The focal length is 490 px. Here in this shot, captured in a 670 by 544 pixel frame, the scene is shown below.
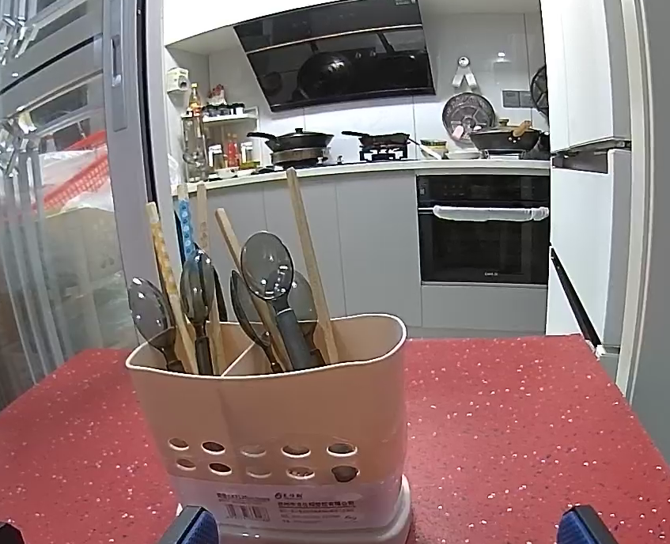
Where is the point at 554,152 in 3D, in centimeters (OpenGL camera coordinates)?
(58.3, 35.5, -121.9)

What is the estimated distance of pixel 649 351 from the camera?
0.424 metres

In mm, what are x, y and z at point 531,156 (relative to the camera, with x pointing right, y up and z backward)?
(788, 511, -1869)

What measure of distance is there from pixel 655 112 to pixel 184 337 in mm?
449

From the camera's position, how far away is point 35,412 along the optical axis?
0.519 metres

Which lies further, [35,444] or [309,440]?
[35,444]

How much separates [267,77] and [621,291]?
235.0cm

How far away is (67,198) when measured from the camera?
0.827 m

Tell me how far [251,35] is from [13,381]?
1925 millimetres

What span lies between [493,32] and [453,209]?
1050 mm

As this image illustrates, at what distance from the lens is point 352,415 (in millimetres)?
230

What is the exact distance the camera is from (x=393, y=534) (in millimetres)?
248

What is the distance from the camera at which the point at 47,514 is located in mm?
316

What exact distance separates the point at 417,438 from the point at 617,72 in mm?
502

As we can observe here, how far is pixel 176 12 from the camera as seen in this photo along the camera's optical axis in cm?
223.6

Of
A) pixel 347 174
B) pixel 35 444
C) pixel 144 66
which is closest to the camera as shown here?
pixel 35 444

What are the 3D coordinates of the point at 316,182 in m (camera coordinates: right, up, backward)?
(-0.085, 0.390, -2.085)

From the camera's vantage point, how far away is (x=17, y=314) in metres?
0.839

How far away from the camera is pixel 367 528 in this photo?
0.814 ft

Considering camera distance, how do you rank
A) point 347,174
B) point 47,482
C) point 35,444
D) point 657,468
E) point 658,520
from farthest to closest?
point 347,174 > point 35,444 > point 47,482 > point 657,468 > point 658,520

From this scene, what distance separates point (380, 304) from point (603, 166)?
1.558 m

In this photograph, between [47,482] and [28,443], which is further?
[28,443]

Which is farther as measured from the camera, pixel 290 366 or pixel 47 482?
pixel 47 482
